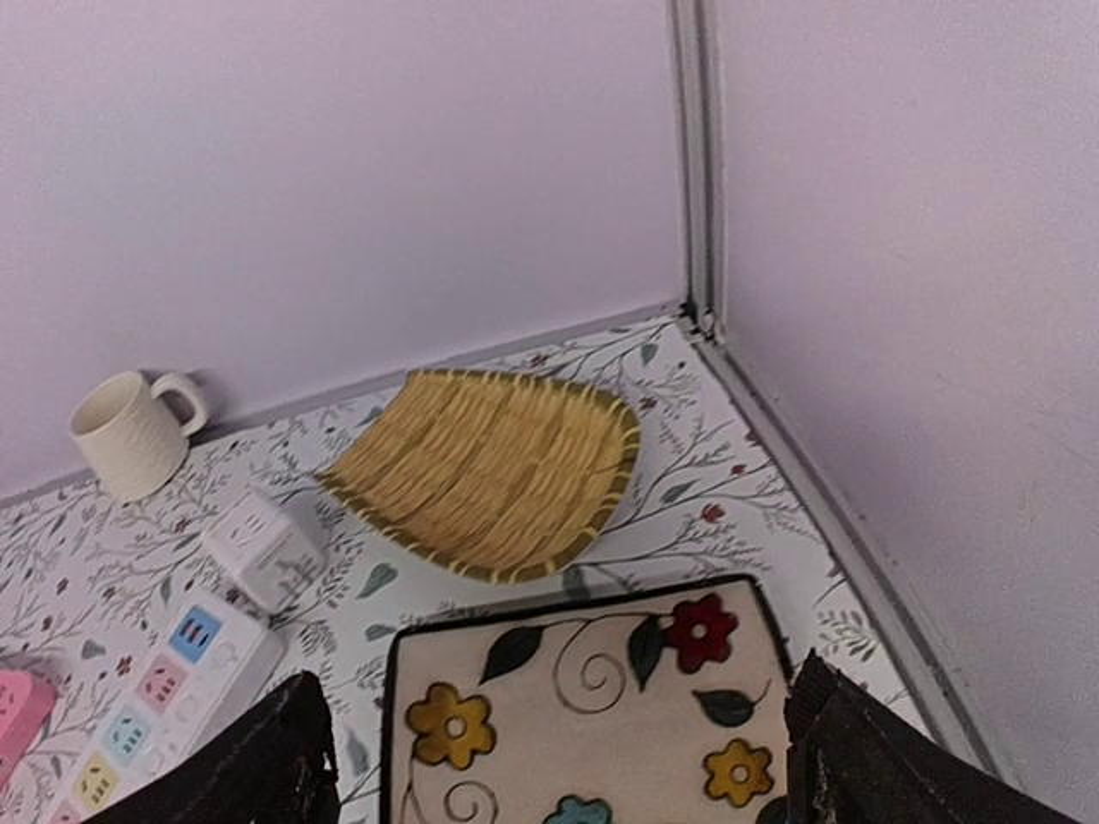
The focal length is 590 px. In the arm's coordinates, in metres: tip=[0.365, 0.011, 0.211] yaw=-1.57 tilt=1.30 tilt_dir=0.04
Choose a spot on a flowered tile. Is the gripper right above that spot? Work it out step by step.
Flowered tile: pixel (582, 678)
Going straight down, the gripper lands: below the picture
Error right in the picture: about -0.015 m
Error up in the picture: about 0.086 m
Picture right, in the arm's axes = (cos(yaw), sin(yaw)) = (cos(-1.57), sin(-1.57)) = (0.001, -1.000)
Picture up, in the arm's axes = (-sin(yaw), cos(yaw)) = (1.000, 0.001)
Move = error right * picture right + error up * picture up = -0.015 * (0.001, -1.000) + 0.086 * (1.000, 0.001) = (0.086, 0.015) m
Goal = tip + move = (0.365, 0.011) + (0.086, 0.015) = (0.451, 0.026) m
Distance to move = sqrt(0.086^2 + 0.015^2) = 0.087 m
Lined up (within 0.02 m)? 0.087 >= 0.02, so no
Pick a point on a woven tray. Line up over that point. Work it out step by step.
Woven tray: pixel (490, 472)
Going straight down, the gripper lands: below the picture
Error right in the picture: about -0.073 m
Error up in the picture: about 0.243 m
Picture right, in the arm's axes = (cos(yaw), sin(yaw)) = (cos(-1.57), sin(-1.57)) = (0.001, -1.000)
Picture up, in the arm's axes = (-sin(yaw), cos(yaw)) = (1.000, 0.001)
Move = error right * picture right + error up * picture up = -0.073 * (0.001, -1.000) + 0.243 * (1.000, 0.001) = (0.243, 0.073) m
Goal = tip + move = (0.365, 0.011) + (0.243, 0.073) = (0.608, 0.084) m
Distance to move = sqrt(0.243^2 + 0.073^2) = 0.254 m
Lined up already (within 0.02 m)? 0.254 >= 0.02, so no
